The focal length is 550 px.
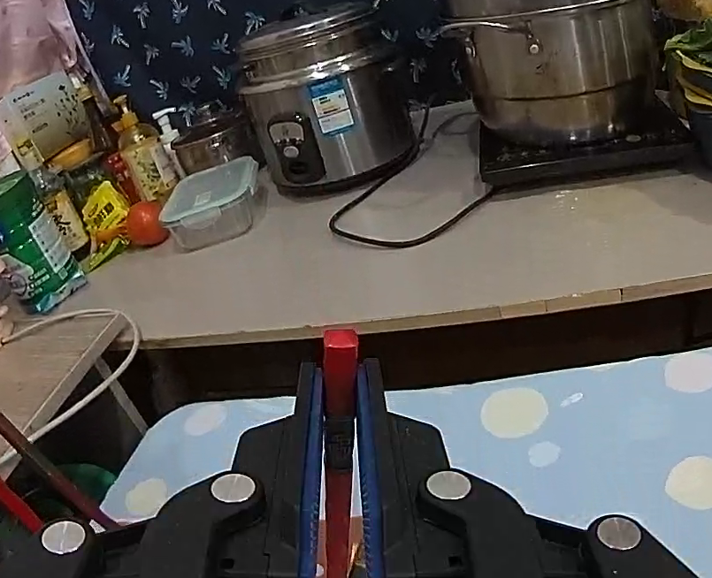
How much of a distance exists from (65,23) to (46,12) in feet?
0.241

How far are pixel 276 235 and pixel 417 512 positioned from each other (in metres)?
0.707

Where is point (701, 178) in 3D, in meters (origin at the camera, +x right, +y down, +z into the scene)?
(0.420, -0.124, 0.559)

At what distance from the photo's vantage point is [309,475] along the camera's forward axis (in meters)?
0.087

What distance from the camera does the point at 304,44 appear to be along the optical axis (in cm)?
70.9

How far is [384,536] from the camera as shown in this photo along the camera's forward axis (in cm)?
7.3

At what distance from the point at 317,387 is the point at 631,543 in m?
0.068

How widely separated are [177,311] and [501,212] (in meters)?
0.414

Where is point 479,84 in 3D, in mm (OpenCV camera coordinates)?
(158, -256, 646)

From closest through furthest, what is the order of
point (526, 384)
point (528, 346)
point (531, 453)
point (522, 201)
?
point (531, 453)
point (526, 384)
point (528, 346)
point (522, 201)

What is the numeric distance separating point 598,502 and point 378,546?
322 millimetres

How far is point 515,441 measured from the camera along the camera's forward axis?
399mm

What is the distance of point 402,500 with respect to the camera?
81mm

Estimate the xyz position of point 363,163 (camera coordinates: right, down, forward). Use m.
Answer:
(0.011, -0.183, 0.791)

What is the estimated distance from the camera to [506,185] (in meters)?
0.668

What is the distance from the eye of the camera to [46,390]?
0.532 meters

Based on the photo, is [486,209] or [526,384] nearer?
[526,384]

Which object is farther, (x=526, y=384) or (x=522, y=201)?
(x=522, y=201)

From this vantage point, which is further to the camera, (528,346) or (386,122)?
(386,122)

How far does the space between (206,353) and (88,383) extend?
17.8cm

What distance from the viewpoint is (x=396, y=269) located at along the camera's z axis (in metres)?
0.597

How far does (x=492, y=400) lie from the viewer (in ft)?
1.451

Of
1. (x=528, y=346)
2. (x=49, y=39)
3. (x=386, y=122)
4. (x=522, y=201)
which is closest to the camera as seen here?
(x=528, y=346)
